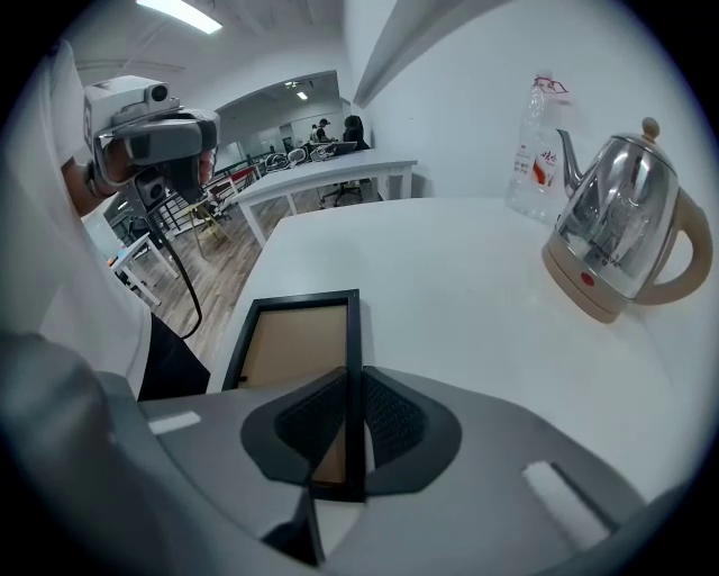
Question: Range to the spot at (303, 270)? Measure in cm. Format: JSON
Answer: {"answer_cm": 20.8}

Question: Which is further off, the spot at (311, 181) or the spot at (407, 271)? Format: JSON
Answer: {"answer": "spot at (311, 181)"}

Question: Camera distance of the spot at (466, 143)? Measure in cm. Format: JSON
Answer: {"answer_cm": 45.0}

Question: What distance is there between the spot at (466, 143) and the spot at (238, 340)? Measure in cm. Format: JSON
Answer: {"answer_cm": 82.2}

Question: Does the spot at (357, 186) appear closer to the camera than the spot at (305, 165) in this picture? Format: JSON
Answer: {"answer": false}

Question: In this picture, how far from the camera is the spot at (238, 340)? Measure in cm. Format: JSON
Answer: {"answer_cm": 13.9}

